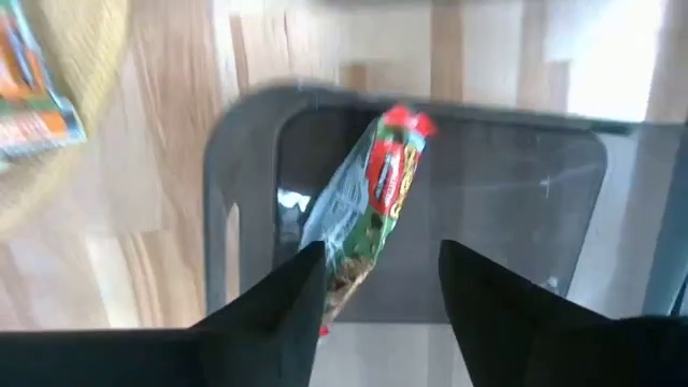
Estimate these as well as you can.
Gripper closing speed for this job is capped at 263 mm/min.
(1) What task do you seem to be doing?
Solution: You seem to be picking up a wrapped item from a dark tray, or placing it there.
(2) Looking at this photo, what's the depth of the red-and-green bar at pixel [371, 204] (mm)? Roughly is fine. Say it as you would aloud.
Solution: One hundred forty-eight millimetres
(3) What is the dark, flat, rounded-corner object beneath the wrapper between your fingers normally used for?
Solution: Holding or carrying items
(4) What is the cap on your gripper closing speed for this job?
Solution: 263 mm/min
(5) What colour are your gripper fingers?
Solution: Your gripper fingers are black.
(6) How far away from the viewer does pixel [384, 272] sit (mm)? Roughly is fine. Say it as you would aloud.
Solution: One hundred ninety-four millimetres
